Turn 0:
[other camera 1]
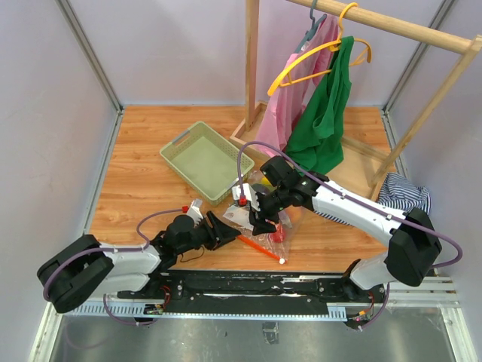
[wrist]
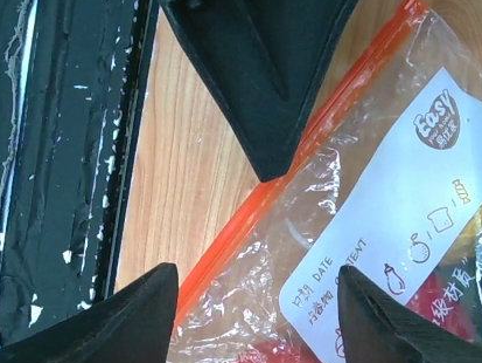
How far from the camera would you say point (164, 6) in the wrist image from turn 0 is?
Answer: 15.1 cm
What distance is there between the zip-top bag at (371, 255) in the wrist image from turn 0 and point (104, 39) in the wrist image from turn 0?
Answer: 20.8 cm
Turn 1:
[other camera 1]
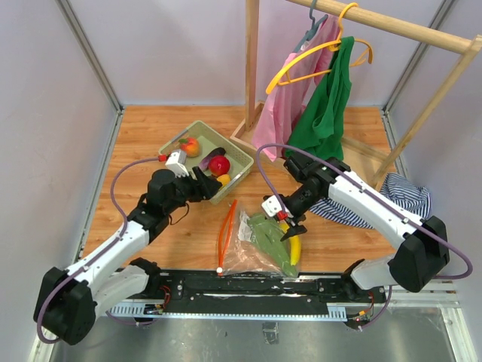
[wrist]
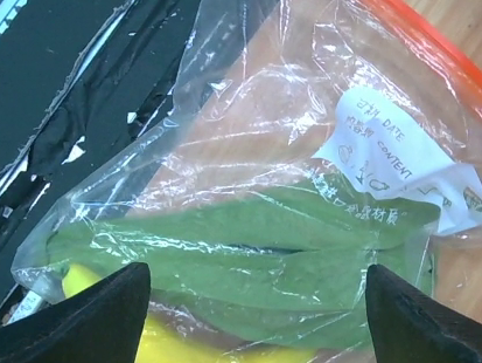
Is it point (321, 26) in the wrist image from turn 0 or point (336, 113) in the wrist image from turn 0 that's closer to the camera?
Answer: Point (321, 26) in the wrist image from turn 0
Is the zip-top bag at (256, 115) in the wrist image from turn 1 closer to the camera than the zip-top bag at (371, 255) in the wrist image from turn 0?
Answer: Nope
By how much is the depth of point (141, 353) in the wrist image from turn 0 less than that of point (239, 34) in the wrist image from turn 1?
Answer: 20.0 cm
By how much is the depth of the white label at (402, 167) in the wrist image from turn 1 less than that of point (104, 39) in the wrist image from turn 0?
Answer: 6.6 cm
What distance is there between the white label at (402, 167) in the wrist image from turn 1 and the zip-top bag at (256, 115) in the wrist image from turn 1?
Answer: 11.2 cm
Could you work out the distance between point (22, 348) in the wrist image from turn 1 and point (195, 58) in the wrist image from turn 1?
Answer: 25.3 cm
